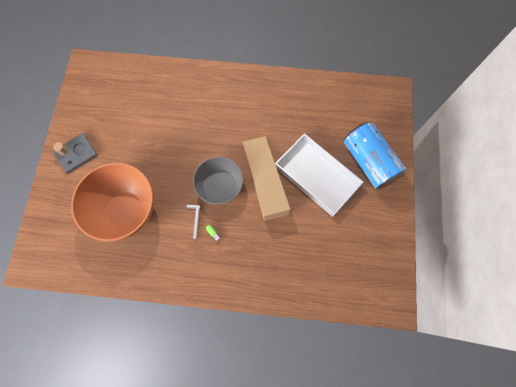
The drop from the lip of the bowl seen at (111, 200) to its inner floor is 2.4 in.
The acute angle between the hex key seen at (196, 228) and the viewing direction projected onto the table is 3 deg.
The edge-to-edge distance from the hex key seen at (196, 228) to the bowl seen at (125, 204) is 2.5 in.
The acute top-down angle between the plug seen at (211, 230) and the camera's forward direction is 38 deg.
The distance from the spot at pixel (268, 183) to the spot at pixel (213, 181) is 4.5 in.
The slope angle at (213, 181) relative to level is 0 deg.
